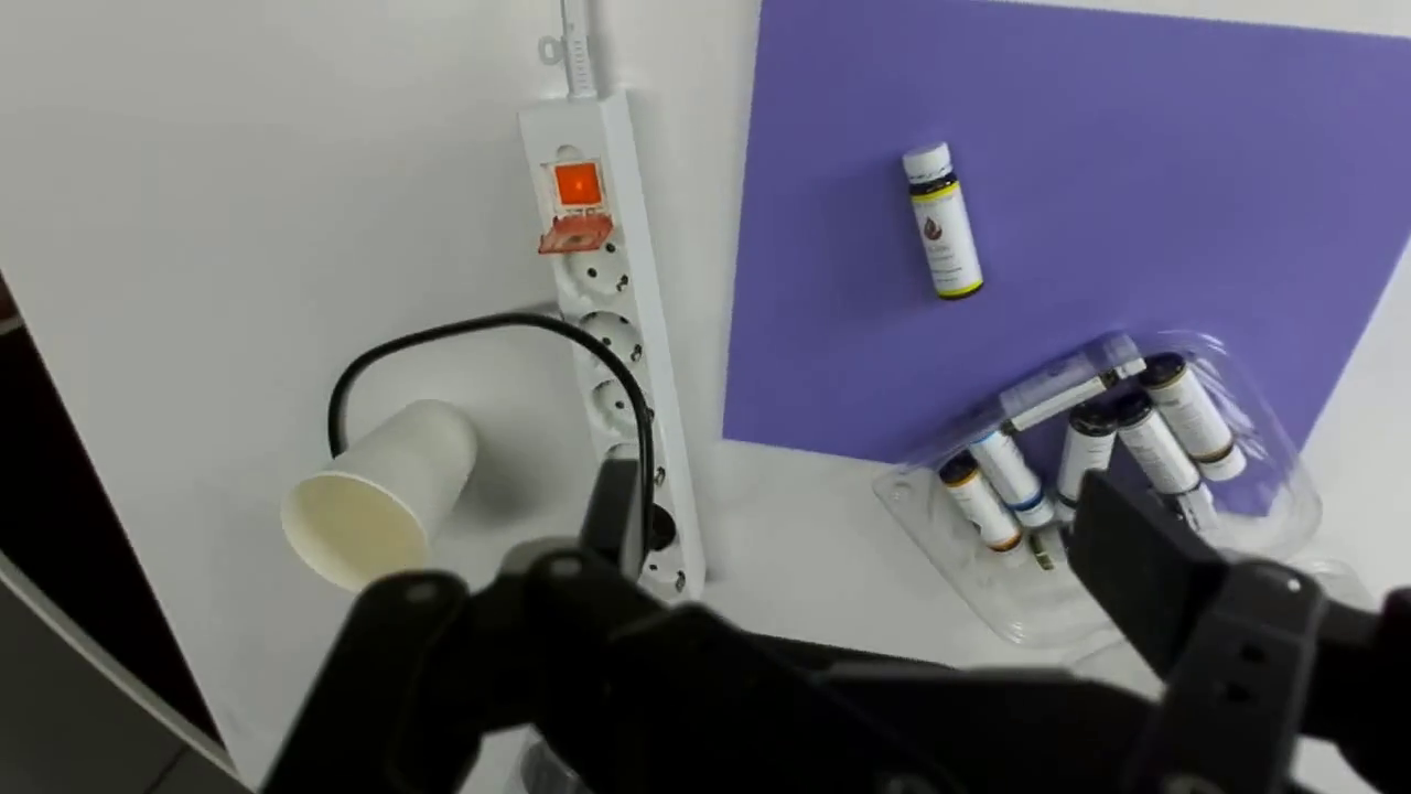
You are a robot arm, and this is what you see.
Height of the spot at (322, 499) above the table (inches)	3.8
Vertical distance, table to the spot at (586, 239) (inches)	1.9
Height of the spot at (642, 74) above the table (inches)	0.0
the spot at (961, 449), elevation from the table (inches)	0.7
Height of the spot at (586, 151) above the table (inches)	1.6
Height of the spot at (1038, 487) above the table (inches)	0.8
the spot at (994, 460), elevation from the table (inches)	1.1
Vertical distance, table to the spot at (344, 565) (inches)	4.1
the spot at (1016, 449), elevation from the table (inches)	0.8
